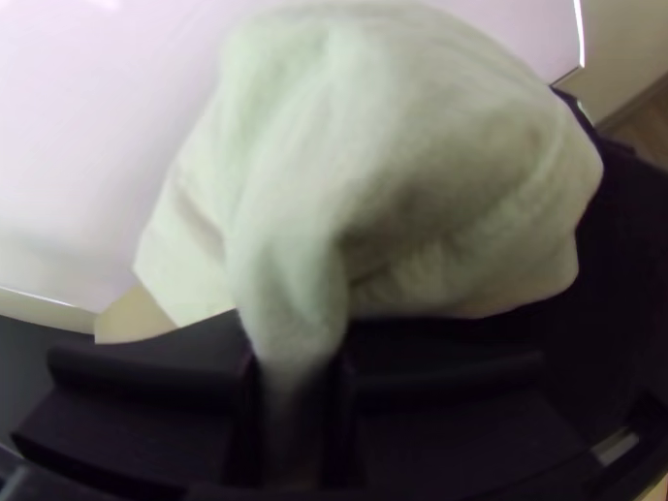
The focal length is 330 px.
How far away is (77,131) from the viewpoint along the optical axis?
402mm

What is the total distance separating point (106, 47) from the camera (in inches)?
11.95

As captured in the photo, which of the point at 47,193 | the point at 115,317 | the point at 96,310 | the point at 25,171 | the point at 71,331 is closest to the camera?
the point at 25,171

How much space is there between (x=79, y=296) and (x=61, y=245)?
0.419 meters

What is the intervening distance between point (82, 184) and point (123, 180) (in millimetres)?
94

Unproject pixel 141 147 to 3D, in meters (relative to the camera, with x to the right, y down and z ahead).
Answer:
(-0.330, -0.172, 0.483)

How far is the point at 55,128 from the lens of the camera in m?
0.378

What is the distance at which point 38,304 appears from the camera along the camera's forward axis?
1.021 meters

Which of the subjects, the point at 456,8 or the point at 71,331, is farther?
the point at 71,331

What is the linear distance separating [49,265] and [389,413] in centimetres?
109.8

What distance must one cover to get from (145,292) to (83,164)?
31.2 cm

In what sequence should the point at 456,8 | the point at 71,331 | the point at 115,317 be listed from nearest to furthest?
the point at 456,8
the point at 115,317
the point at 71,331

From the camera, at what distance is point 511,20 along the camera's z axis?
39.3cm

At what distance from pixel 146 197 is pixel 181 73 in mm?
309

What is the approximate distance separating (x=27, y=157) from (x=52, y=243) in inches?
13.46

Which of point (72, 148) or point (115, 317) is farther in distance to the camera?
point (115, 317)

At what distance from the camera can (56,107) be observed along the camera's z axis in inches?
13.63

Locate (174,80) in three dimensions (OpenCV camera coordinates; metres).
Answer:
(-0.226, -0.240, 0.391)

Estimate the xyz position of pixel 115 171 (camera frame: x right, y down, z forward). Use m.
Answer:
(-0.404, -0.141, 0.511)

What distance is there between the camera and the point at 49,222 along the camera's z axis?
0.575m

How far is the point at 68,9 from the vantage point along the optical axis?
22.8cm

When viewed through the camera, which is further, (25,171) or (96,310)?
(96,310)

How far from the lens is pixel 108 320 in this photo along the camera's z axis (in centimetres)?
77.5
